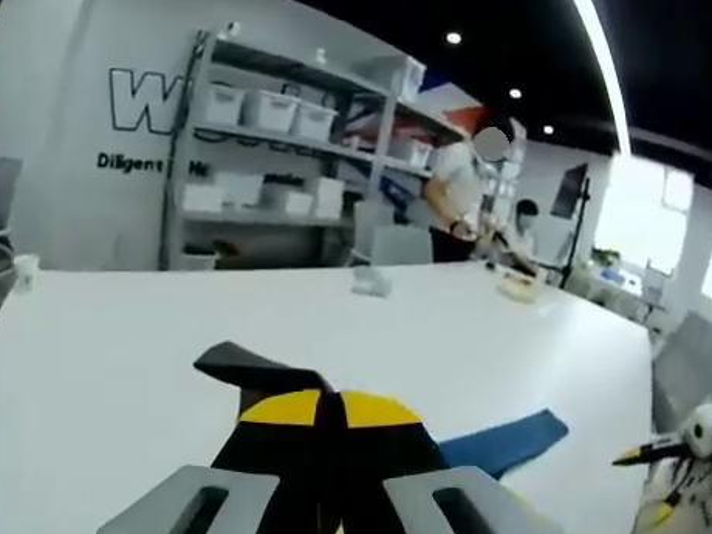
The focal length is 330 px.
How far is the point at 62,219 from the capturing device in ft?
5.31

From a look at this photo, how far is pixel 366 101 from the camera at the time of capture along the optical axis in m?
2.86

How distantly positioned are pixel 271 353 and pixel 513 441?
1.612 feet

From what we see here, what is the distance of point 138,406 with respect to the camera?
37.6 centimetres

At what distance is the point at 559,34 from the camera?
2.37 metres

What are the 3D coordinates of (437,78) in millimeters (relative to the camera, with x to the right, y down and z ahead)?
(1062, -2340, 3555)

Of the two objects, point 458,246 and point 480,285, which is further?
point 458,246

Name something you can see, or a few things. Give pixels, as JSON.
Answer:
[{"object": "dark sleeve fabric", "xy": [259, 375]}]

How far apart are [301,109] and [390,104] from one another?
2.630 feet

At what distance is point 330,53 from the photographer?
257.4cm

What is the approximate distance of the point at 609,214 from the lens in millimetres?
4209

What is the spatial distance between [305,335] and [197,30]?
242.7 centimetres

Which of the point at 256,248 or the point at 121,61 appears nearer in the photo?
the point at 121,61

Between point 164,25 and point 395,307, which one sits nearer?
point 395,307

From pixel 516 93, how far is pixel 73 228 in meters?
5.15

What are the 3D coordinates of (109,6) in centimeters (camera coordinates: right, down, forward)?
(-171.5, -179.9, 123.7)

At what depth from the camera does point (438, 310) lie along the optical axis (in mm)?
1046

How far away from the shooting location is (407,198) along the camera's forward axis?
12.363 ft
